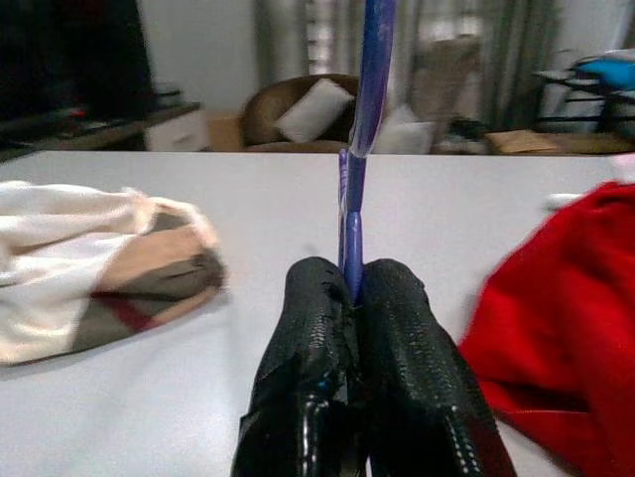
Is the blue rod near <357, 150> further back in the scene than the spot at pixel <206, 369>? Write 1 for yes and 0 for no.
0

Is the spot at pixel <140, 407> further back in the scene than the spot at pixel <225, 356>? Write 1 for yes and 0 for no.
0

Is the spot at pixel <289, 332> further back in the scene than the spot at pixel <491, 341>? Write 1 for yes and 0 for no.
0

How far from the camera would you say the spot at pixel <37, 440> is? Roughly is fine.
Maybe 22 cm.

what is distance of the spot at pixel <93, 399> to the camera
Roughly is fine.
I'd estimate 24 cm.

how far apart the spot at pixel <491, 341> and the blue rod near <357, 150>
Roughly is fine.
approx 20 cm

